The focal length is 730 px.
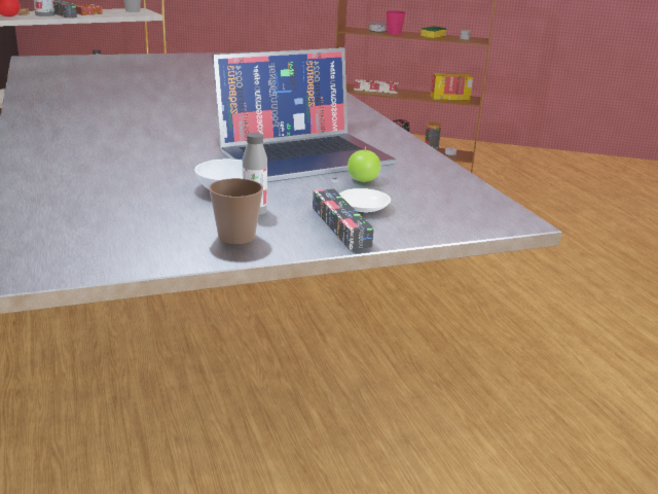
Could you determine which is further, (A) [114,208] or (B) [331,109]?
(B) [331,109]

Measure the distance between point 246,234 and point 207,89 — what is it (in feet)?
3.702

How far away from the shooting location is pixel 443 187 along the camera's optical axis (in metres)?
1.518

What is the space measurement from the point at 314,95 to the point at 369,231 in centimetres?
63.3

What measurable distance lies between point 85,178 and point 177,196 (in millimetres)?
213

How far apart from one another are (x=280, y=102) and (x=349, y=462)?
2.996ft

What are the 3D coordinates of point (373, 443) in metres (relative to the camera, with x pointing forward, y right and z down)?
(1.920, 0.118, 0.517)

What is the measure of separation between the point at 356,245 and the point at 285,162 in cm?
43.1

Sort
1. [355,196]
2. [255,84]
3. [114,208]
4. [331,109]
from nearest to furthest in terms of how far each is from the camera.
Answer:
[114,208] → [355,196] → [255,84] → [331,109]

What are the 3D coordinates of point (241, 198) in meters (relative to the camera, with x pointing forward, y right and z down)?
(1.174, -0.142, -0.079)

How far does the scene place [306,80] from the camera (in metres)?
1.727

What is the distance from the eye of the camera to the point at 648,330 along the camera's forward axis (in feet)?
8.246

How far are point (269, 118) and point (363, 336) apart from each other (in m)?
0.950

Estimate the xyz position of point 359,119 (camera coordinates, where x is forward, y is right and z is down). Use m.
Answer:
(1.976, 0.082, -0.345)

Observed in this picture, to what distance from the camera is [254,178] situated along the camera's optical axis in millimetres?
1308

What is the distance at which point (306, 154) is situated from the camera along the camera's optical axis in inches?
64.37

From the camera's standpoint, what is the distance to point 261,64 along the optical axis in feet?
5.454

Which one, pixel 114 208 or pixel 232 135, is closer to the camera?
pixel 114 208

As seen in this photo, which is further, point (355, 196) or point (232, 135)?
point (232, 135)

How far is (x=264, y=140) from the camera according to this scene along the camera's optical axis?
5.605ft

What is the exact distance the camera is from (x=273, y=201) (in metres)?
1.406

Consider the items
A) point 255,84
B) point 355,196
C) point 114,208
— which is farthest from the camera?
point 255,84

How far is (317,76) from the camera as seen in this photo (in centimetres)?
173.7
